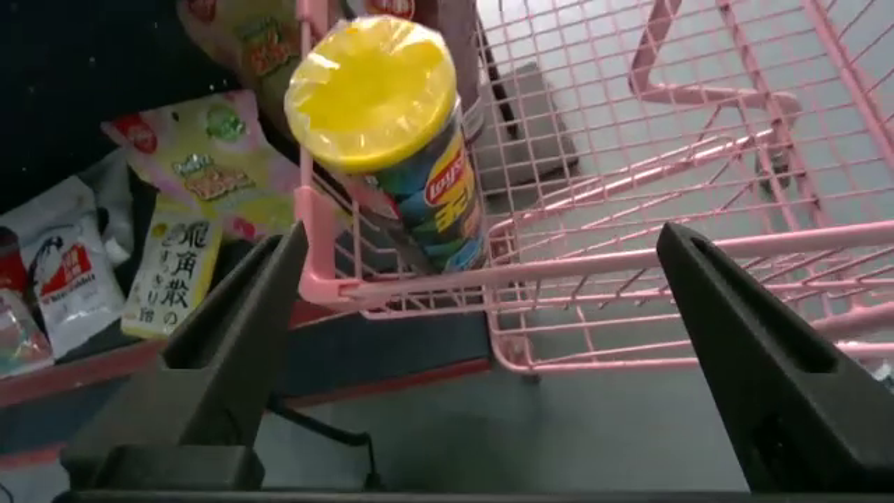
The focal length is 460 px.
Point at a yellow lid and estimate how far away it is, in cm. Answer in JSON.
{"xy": [370, 97], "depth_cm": 17.8}
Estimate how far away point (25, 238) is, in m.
0.641
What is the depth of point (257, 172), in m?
0.415
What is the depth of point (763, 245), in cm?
19.2
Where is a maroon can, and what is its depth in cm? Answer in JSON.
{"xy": [457, 25], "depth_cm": 29.1}
